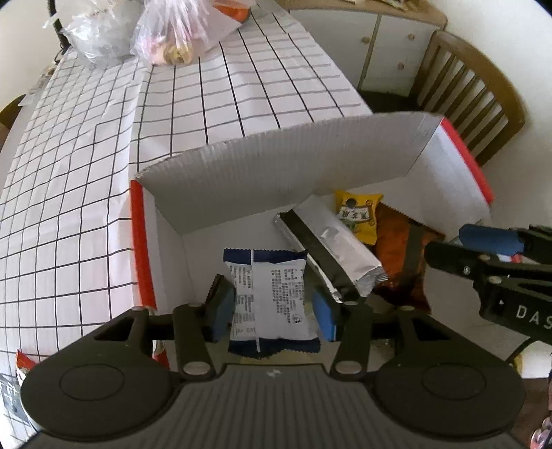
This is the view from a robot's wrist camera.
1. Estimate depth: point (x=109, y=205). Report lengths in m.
Approximately 0.269 metres.
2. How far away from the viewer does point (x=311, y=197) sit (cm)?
Approximately 24.5 centimetres.
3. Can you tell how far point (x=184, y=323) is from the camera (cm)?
Approximately 8.1 centimetres.
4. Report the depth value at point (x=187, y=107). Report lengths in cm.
It's roughly 33.1 centimetres from the lens.
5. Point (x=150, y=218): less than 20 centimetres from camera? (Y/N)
Y
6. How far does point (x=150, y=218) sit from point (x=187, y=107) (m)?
I get 0.240 metres.
